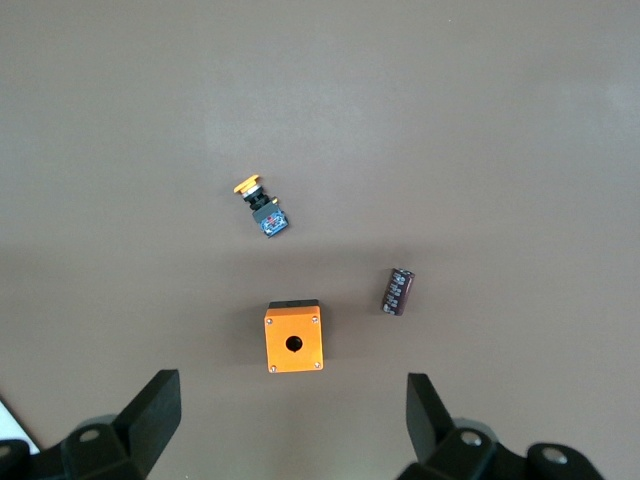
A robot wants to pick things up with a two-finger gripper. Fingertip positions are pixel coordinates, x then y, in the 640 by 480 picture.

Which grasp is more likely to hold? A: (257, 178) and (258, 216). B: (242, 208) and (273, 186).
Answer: B

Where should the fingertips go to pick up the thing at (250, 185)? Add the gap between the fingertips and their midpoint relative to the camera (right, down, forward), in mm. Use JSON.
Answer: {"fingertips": [[247, 217], [281, 193]], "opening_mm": 57, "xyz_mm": [-79, -49, 526]}

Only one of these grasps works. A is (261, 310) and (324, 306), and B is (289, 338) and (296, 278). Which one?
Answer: A

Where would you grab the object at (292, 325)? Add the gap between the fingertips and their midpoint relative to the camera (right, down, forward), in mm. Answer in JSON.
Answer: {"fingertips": [[262, 336], [327, 332]], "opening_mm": 90, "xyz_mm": [-38, 127, 529]}

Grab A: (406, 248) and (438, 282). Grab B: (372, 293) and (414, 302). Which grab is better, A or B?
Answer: B

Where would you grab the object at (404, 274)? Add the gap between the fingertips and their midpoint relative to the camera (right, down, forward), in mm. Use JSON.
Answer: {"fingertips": [[380, 285], [412, 294]], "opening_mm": 48, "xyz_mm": [105, 69, 551]}

